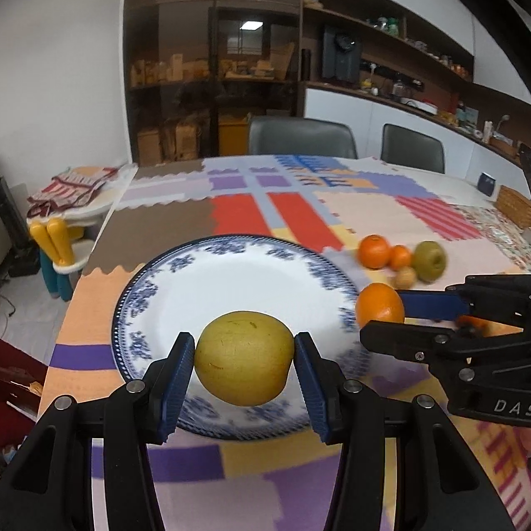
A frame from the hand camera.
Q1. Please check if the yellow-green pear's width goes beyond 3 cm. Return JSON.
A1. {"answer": true}

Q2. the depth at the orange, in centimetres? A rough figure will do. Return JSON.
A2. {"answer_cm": 13}

